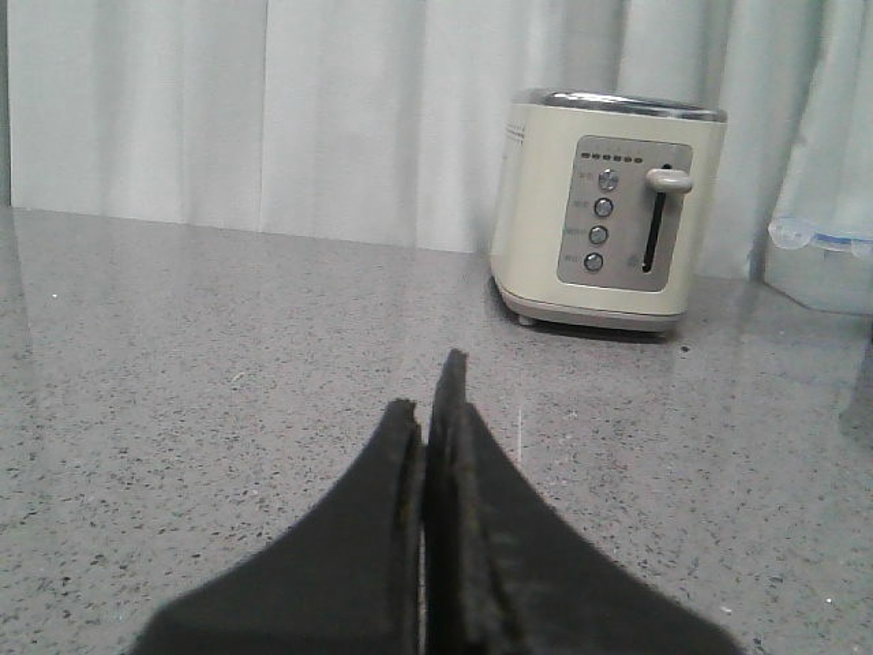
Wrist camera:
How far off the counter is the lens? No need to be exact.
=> About 17 cm.
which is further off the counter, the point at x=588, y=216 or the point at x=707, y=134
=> The point at x=707, y=134.
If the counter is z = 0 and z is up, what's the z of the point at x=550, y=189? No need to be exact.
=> About 11 cm.
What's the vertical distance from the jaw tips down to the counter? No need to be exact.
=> About 11 cm.
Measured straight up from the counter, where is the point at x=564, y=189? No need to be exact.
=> About 11 cm.
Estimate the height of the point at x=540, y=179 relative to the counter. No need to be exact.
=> About 12 cm.
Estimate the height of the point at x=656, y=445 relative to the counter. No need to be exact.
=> About 0 cm.
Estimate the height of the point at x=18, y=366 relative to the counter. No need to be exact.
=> About 0 cm.
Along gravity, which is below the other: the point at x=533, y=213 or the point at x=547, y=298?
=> The point at x=547, y=298.
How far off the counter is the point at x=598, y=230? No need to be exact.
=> About 9 cm.
